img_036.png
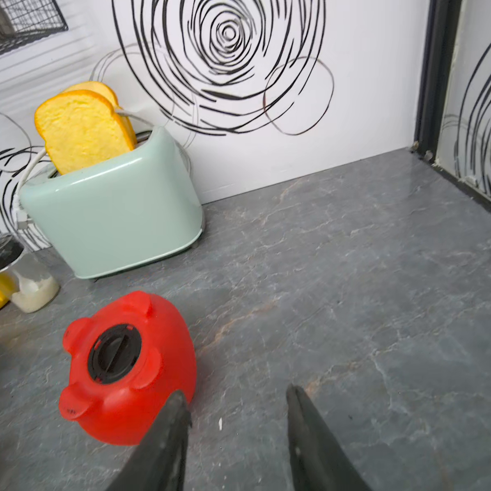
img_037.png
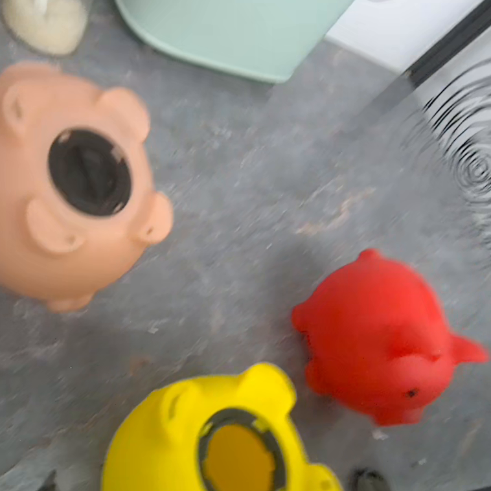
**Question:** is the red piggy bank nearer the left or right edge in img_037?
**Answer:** right

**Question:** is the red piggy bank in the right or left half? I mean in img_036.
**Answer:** left

